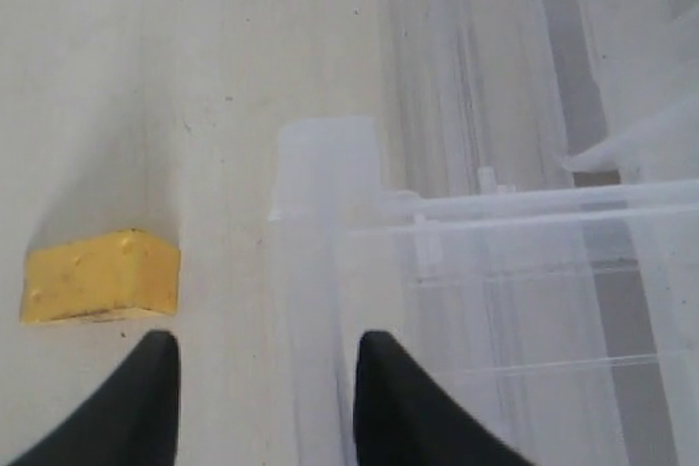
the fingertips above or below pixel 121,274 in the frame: below
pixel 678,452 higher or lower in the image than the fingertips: lower
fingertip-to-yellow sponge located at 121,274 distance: 17.4 centimeters
